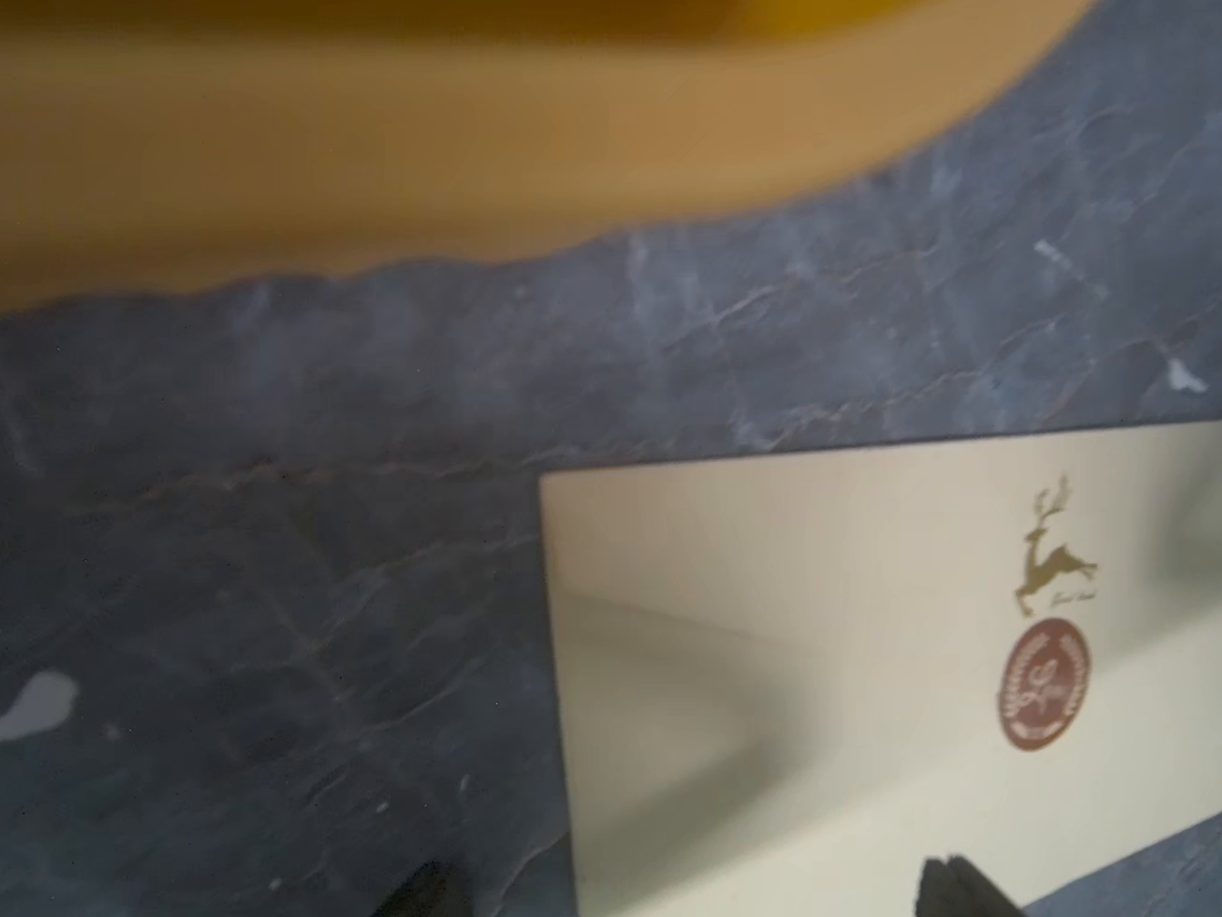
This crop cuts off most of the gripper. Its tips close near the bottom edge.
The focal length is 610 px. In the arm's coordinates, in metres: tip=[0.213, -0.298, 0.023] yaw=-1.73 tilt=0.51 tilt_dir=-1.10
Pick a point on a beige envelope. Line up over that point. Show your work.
Beige envelope: pixel (827, 713)
Where the gripper would land: (654, 825)
Offset right in the picture ≈ 0.036 m
Offset up in the picture ≈ 0.014 m
Picture right, in the arm's axes = (cos(yaw), sin(yaw)) = (cos(-1.73), sin(-1.73)) = (-0.159, -0.987)
Picture up, in the arm's axes = (-sin(yaw), cos(yaw)) = (0.987, -0.159)
Move = offset right × picture right + offset up × picture up = 0.036 × (-0.159, -0.987) + 0.014 × (0.987, -0.159) = (0.008, -0.038) m
New position = tip + move = (0.213, -0.298) + (0.008, -0.038) = (0.221, -0.336) m
Length of the move = √(0.008² + (-0.038)²) = 0.039 m
Lined up before the move (within 0.02 m)? 0.039 ≥ 0.02, so no
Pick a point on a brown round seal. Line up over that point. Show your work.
Brown round seal: pixel (1045, 679)
Where the gripper would land: (654, 825)
Offset right in the picture ≈ 0.099 m
Offset up in the picture ≈ 0.010 m
Picture right, in the arm's axes = (cos(yaw), sin(yaw)) = (cos(-1.73), sin(-1.73)) = (-0.159, -0.987)
Picture up, in the arm's axes = (-sin(yaw), cos(yaw)) = (0.987, -0.159)
Move = offset right × picture right + offset up × picture up = 0.099 × (-0.159, -0.987) + 0.010 × (0.987, -0.159) = (-0.006, -0.099) m
New position = tip + move = (0.213, -0.298) + (-0.006, -0.099) = (0.207, -0.397) m
Length of the move = √((-0.006)² + (-0.099)²) = 0.099 m
Lined up before the move (within 0.02 m)? 0.099 ≥ 0.02, so no
